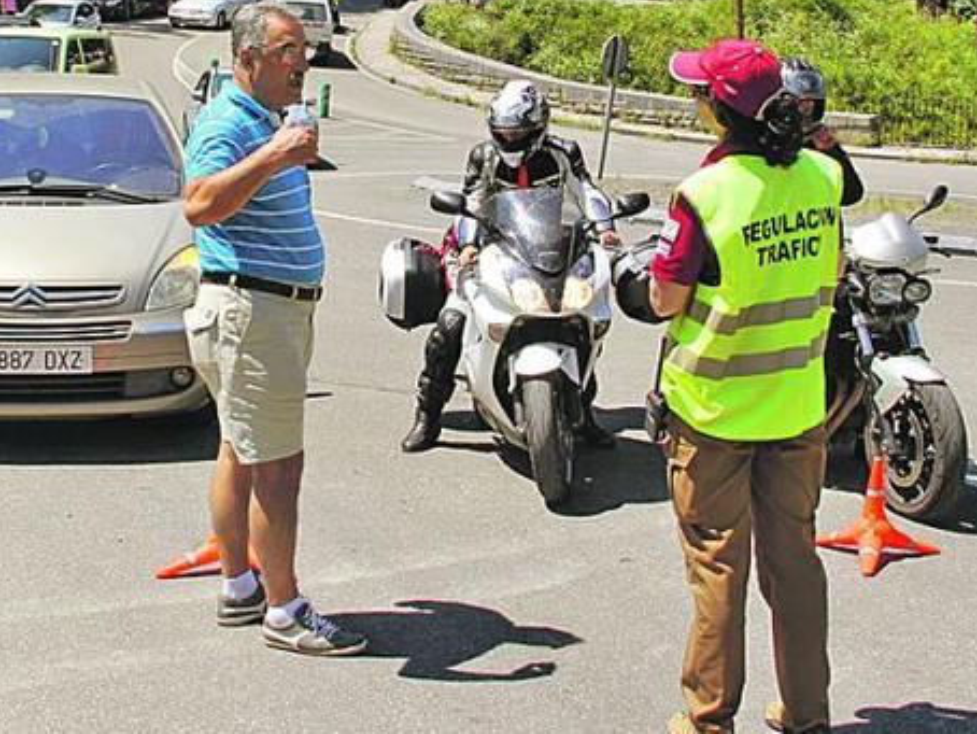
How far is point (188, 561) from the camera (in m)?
6.168
